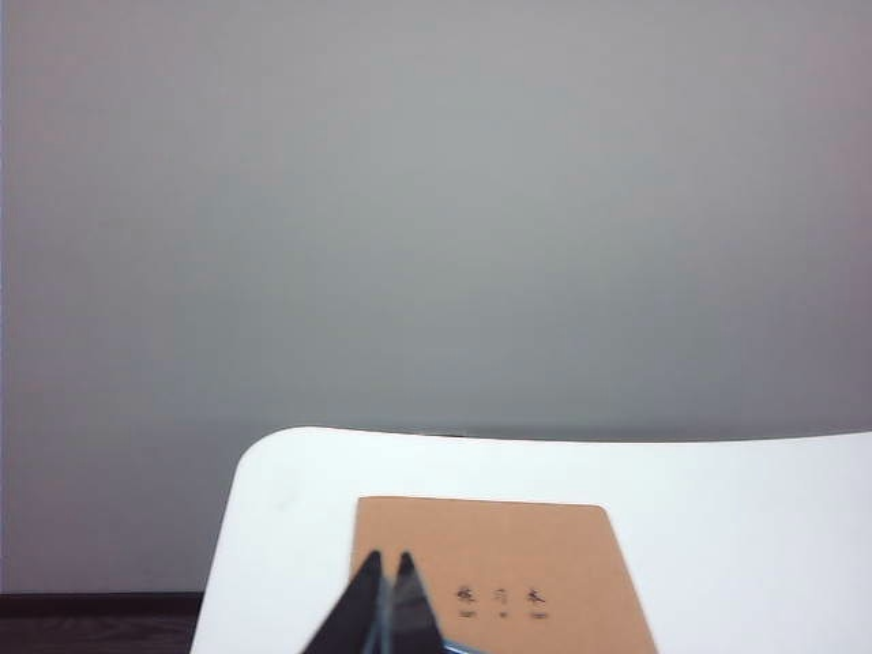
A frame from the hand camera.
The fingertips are 25.1 cm off the table.
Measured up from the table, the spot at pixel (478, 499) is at 0.0 cm.
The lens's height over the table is 33.1 cm.
